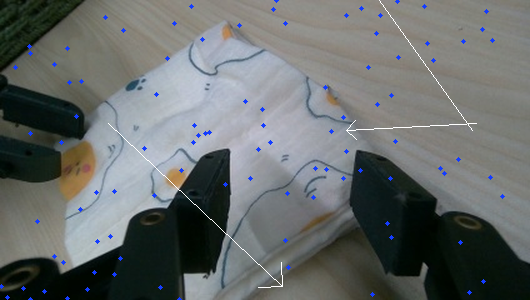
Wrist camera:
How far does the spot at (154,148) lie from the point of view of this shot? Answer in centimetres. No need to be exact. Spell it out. Fifteen centimetres.
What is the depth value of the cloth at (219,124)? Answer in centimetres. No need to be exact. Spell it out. Fourteen centimetres.
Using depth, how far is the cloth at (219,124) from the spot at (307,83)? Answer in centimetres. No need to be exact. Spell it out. Five centimetres.
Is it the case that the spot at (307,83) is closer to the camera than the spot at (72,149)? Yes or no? Yes.
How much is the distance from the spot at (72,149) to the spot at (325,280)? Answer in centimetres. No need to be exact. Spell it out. Seventeen centimetres.
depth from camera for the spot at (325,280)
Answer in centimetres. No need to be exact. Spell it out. Eleven centimetres.
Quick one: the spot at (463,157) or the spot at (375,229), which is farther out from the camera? The spot at (463,157).
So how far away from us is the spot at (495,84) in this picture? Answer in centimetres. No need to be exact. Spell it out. Thirteen centimetres.
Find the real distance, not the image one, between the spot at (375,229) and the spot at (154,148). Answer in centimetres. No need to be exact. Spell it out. Twelve centimetres.
